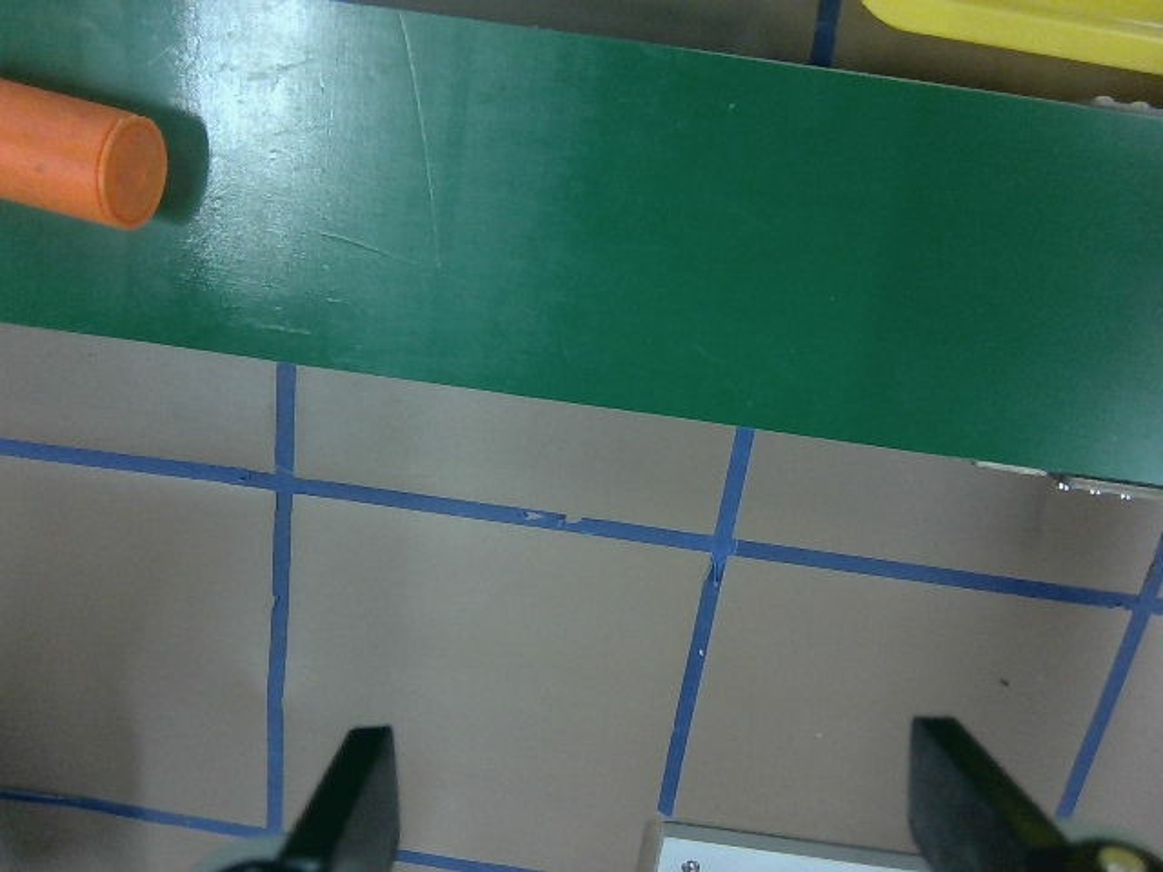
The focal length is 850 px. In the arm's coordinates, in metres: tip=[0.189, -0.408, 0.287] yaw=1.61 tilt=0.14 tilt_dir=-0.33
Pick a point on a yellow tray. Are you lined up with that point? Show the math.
Yellow tray: pixel (1096, 31)
Where the gripper would land: (636, 412)
Error right in the image: about 0.196 m
Error up in the image: about 0.170 m
Image right, in the arm's axes = (cos(yaw), sin(yaw)) = (cos(1.61), sin(1.61)) = (-0.039, 0.999)
Image up, in the arm's axes = (-sin(yaw), cos(yaw)) = (-0.999, -0.039)
Move = error right * image right + error up * image up = 0.196 * (-0.039, 0.999) + 0.170 * (-0.999, -0.039) = (-0.177, 0.189) m
Goal = tip + move = (0.189, -0.408) + (-0.177, 0.189) = (0.012, -0.219) m
Length of the move = sqrt((-0.177)^2 + 0.189^2) = 0.259 m
Lined up (within 0.02 m)? 0.259 >= 0.02, so no
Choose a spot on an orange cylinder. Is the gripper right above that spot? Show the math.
Orange cylinder: pixel (79, 158)
Where the gripper would land: (636, 412)
Error right in the image: about -0.212 m
Error up in the image: about 0.125 m
Image right, in the arm's axes = (cos(yaw), sin(yaw)) = (cos(1.61), sin(1.61)) = (-0.039, 0.999)
Image up, in the arm's axes = (-sin(yaw), cos(yaw)) = (-0.999, -0.039)
Move = error right * image right + error up * image up = -0.212 * (-0.039, 0.999) + 0.125 * (-0.999, -0.039) = (-0.117, -0.217) m
Goal = tip + move = (0.189, -0.408) + (-0.117, -0.217) = (0.072, -0.625) m
Length of the move = sqrt((-0.117)^2 + (-0.217)^2) = 0.247 m
Lined up (within 0.02 m)? 0.247 >= 0.02, so no
